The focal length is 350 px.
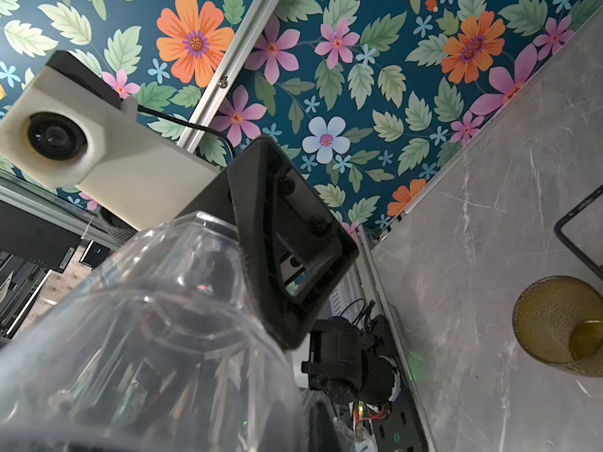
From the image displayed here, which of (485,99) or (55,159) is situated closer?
(55,159)

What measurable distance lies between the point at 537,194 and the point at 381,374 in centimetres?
29.6

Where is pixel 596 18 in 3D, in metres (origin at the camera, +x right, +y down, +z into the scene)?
(0.409, -0.270, 0.497)

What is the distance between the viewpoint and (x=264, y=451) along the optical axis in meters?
0.074

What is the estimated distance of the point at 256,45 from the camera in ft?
1.782

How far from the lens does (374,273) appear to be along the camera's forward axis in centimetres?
64.5

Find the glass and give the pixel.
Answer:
(127,379)

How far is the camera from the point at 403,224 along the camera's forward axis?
644 millimetres

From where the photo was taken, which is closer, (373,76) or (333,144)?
(373,76)

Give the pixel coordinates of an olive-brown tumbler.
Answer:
(571,327)

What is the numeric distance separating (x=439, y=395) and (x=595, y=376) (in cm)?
16.6

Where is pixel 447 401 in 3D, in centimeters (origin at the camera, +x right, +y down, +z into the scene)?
(17.8, 20.1, 43.5)

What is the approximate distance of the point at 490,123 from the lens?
1.934 feet

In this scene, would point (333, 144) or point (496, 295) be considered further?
point (333, 144)

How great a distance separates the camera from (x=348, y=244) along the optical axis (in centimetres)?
16.1

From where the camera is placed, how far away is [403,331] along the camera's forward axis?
1.756 feet

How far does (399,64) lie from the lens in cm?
57.1

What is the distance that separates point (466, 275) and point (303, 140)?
340mm

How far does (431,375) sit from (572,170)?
0.962 feet
